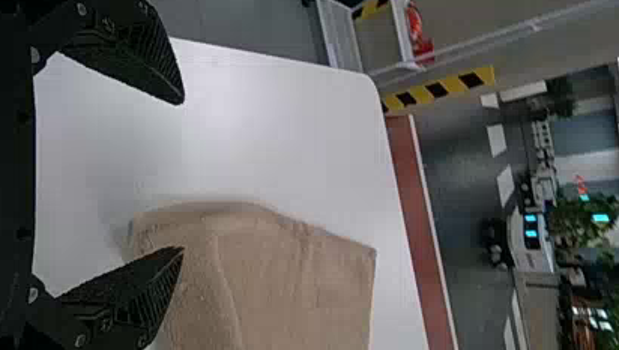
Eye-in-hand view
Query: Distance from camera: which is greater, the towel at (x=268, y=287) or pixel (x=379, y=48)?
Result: Pixel (x=379, y=48)
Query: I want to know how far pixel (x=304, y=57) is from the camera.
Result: 178.4 centimetres
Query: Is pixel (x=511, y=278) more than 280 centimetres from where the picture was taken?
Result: Yes
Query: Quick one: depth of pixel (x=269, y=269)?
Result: 30.0 centimetres
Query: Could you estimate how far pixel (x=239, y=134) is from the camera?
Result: 29.7 centimetres
